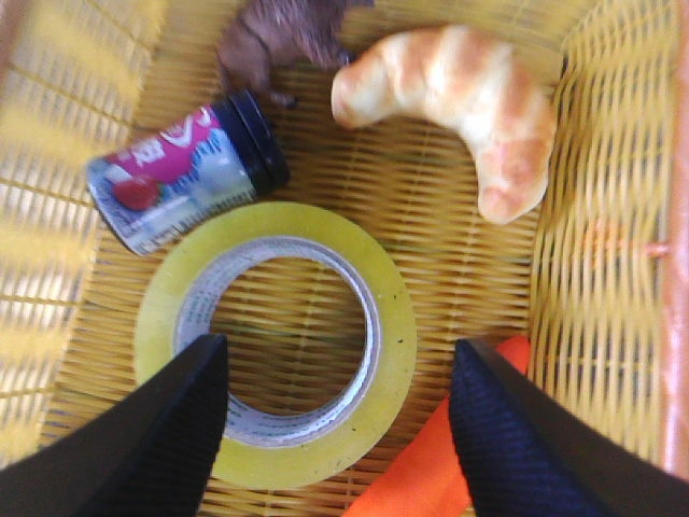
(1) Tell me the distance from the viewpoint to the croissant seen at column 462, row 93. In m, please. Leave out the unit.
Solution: 0.244
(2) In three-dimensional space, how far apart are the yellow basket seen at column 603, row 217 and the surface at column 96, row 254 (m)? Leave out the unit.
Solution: 0.240
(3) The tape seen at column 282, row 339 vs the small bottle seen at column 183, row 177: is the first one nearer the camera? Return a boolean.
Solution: False
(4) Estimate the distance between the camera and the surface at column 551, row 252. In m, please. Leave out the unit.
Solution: 0.262
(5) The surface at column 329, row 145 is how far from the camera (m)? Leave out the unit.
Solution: 0.274
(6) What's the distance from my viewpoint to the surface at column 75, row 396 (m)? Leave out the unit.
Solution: 0.254
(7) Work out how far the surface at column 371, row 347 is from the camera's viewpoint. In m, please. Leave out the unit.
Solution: 0.214
